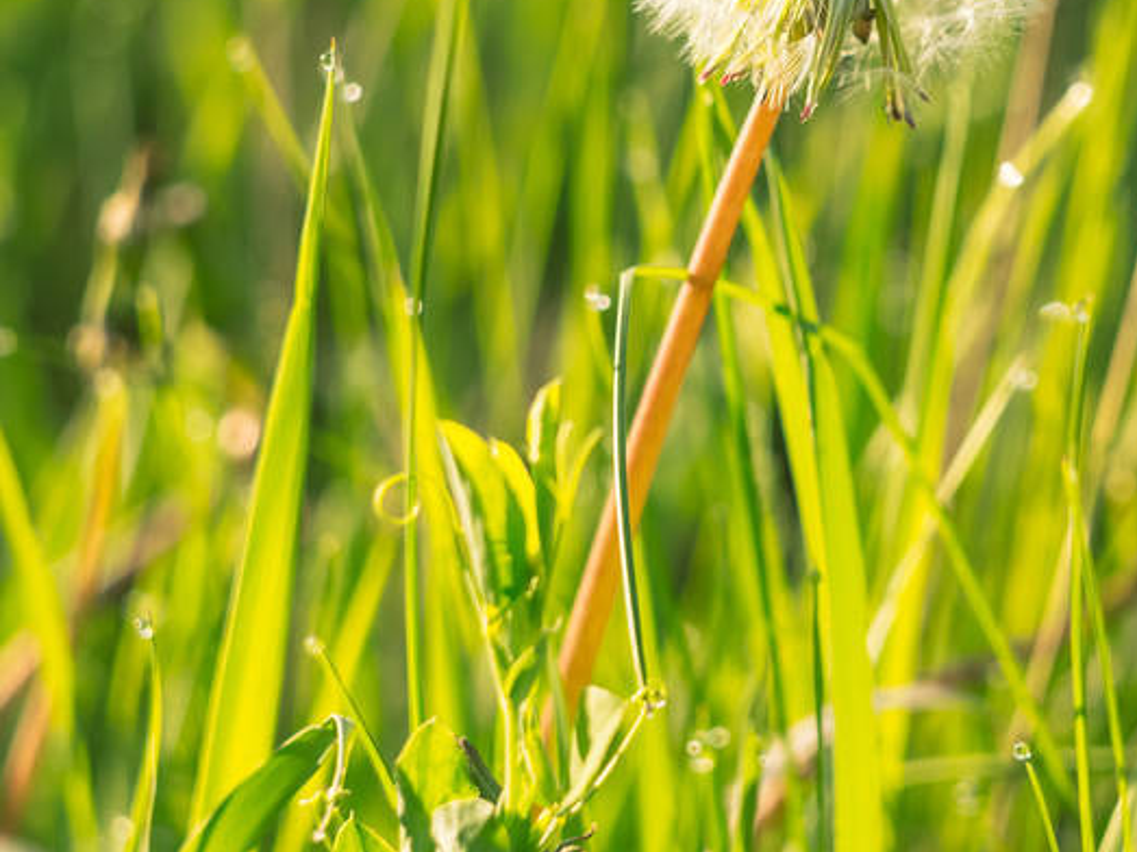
The curved stem at (x=659, y=401) from the broad green leaf at (x=253, y=622), distance? Reply in plain English. distance from the curved stem at (x=659, y=401) to the broad green leaf at (x=253, y=622) is roughly 5.2 cm
Range to the broad green leaf at (x=253, y=622)? Reply in plain English. In camera coordinates, the broad green leaf at (x=253, y=622) has a depth of 32.3 cm.
